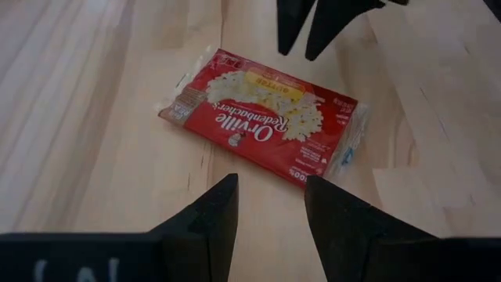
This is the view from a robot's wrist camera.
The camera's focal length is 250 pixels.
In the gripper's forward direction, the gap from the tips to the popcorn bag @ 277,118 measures 12.7 centimeters.
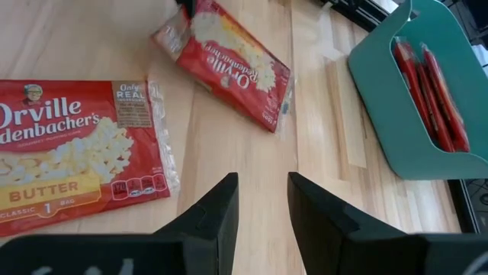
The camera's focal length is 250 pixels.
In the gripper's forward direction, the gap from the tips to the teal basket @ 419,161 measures 22.0 centimeters.
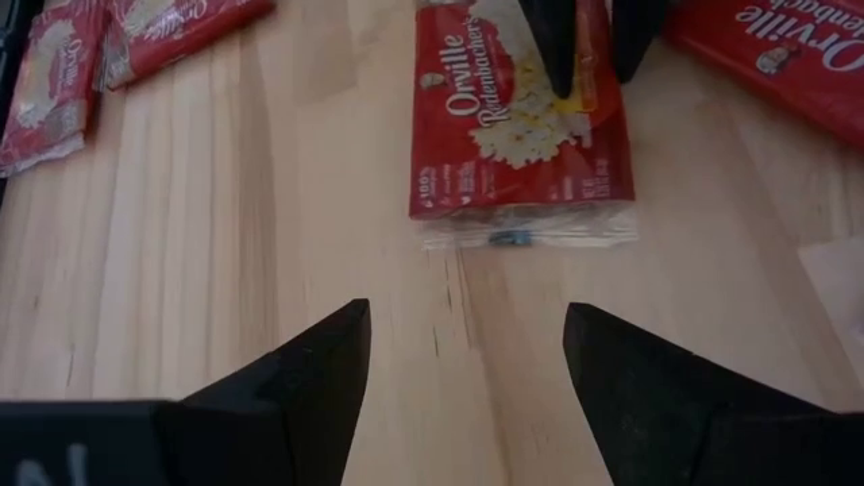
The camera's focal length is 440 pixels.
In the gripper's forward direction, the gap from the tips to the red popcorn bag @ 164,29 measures 28.8 centimeters.
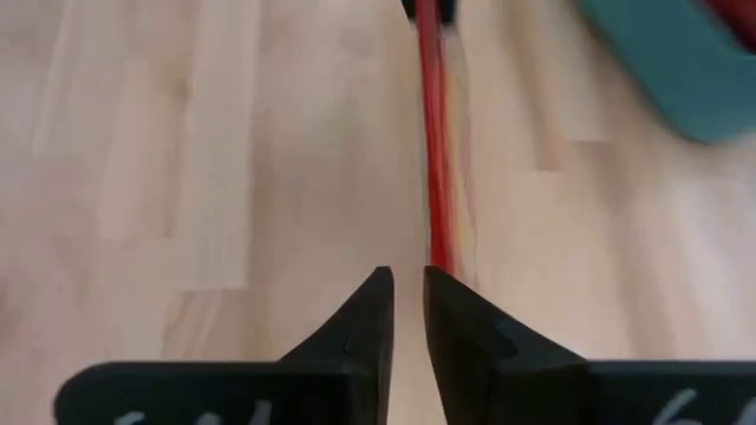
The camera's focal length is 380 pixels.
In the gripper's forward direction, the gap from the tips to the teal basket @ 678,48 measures 20.0 centimeters.
